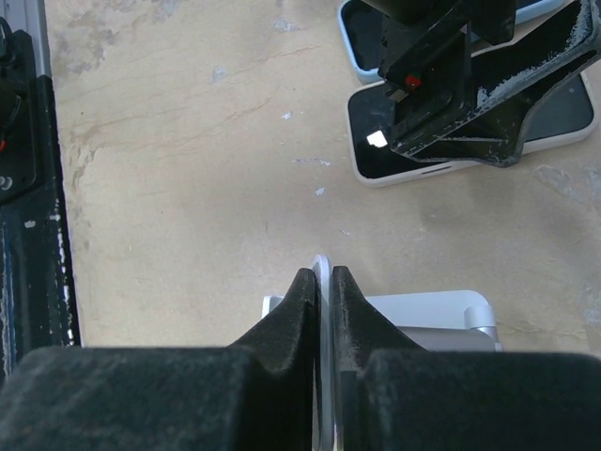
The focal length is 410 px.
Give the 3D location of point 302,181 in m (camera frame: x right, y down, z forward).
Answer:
(0.002, -0.032, 0.303)

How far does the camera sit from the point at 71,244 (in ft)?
1.228

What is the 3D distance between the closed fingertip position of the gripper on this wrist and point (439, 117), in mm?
88

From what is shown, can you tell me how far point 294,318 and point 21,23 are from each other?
56.5 cm

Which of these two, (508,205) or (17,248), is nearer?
(508,205)

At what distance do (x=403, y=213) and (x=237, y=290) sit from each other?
131mm

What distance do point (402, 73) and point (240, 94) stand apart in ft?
0.610

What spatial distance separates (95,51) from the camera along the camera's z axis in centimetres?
43.2

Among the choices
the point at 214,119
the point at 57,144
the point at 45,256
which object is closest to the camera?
the point at 214,119

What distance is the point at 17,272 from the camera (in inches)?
15.05

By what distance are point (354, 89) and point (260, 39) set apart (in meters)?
0.104

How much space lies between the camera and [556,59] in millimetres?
135

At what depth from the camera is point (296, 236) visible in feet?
0.965

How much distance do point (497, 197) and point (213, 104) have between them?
9.43 inches

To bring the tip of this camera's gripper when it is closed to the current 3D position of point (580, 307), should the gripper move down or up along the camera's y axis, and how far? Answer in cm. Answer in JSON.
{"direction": "down", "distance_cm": 2.9}

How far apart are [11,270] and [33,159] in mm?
105

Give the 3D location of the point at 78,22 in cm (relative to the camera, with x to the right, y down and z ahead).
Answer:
(-23.8, -21.9, 45.6)

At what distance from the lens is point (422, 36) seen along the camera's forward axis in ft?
0.565

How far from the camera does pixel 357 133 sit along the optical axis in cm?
28.3

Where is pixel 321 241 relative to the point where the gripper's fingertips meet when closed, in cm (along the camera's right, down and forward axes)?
(0.6, -0.6, 13.6)

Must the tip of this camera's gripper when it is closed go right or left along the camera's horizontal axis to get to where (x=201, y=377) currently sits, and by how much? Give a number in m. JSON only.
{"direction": "left", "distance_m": 0.017}

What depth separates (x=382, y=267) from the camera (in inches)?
10.43

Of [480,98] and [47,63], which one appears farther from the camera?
[47,63]

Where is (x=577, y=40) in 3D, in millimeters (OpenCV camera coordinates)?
(92, -61, 129)

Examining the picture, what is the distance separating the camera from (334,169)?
0.970 feet

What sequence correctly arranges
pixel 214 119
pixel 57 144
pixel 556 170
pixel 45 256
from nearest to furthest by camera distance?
pixel 556 170 < pixel 214 119 < pixel 45 256 < pixel 57 144

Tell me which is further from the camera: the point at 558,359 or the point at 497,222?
the point at 497,222
